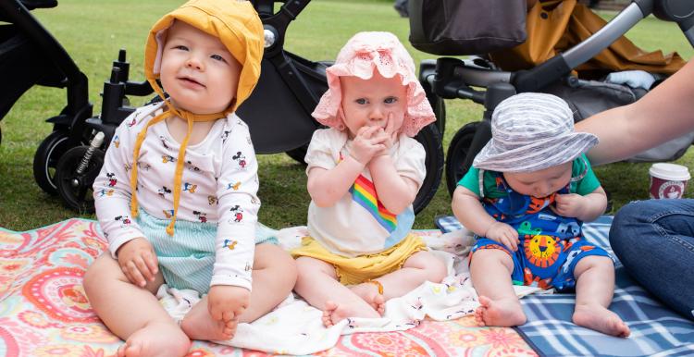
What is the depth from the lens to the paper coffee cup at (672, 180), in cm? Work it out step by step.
Edge pixels: (649, 177), (691, 177)
Real span across the view ≈ 16.3 cm
Span in the image = 691 − 649 = 42 px
Focal length ≈ 710 px
Depth = focal length × real span / span in the image = 710 × 16.3 / 42 = 275.5 cm
